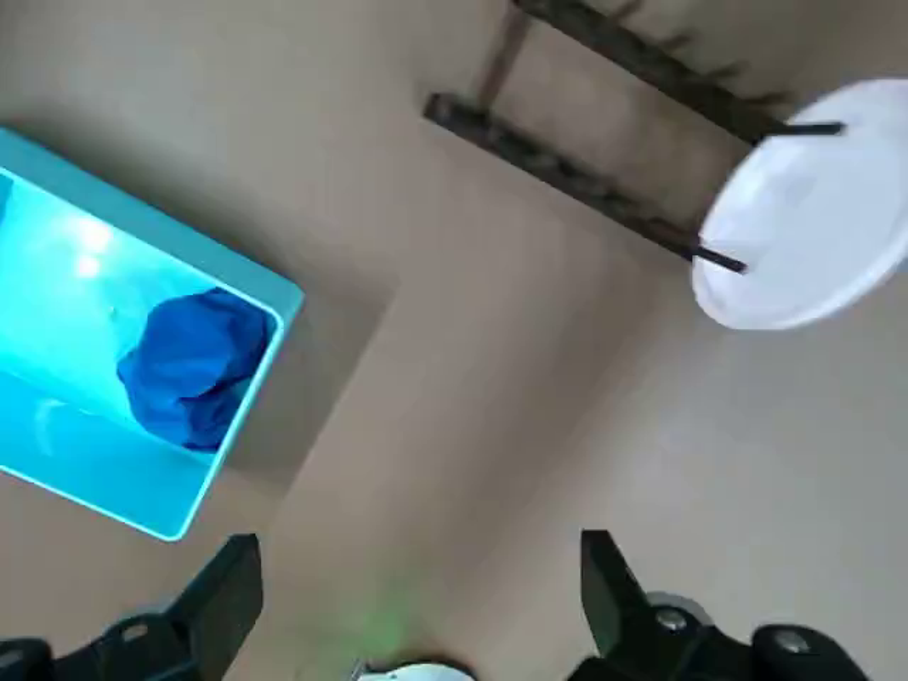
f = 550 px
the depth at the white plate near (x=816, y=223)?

0.377 m.

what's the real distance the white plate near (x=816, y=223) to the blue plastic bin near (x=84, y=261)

0.601 m.

